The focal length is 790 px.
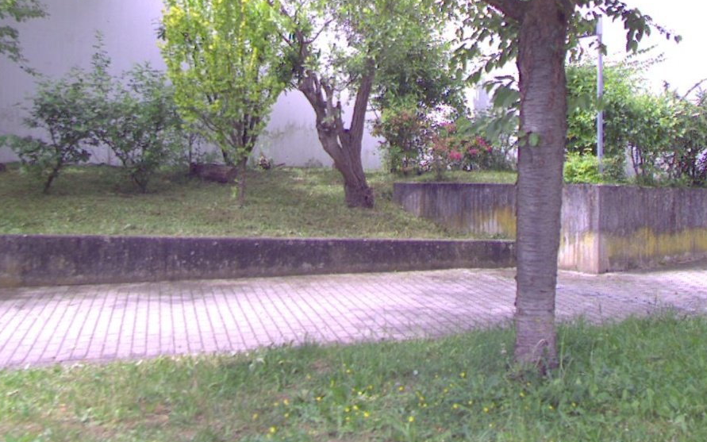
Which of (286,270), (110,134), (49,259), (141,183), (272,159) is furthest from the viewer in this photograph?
(272,159)

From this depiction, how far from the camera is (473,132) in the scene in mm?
5311

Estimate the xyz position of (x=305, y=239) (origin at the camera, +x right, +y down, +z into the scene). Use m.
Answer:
(-0.56, 0.19, 9.06)

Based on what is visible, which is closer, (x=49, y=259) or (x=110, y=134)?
(x=49, y=259)

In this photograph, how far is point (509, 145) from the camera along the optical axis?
529 inches

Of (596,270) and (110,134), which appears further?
(110,134)

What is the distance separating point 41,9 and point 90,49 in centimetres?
115

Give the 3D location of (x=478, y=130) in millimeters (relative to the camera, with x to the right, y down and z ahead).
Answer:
(841, -594, 5318)

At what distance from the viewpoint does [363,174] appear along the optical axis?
13.6 metres

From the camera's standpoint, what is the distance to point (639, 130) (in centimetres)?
957

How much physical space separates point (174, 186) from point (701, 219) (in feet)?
24.6

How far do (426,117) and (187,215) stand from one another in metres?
4.78

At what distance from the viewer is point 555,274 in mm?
8904

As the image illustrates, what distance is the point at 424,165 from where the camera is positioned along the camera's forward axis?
44.1 feet

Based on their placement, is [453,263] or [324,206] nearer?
[453,263]

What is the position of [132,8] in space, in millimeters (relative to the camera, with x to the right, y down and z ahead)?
(-4341, -4000, 15029)

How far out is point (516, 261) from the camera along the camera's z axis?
969cm

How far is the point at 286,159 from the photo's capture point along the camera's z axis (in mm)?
15813

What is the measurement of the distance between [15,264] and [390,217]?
4709 millimetres

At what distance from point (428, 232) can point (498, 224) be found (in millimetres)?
1131

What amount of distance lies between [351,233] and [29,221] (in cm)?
379

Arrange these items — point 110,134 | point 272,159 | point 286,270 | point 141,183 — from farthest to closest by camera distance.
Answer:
point 272,159 → point 141,183 → point 110,134 → point 286,270

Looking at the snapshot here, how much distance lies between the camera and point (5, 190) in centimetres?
1065
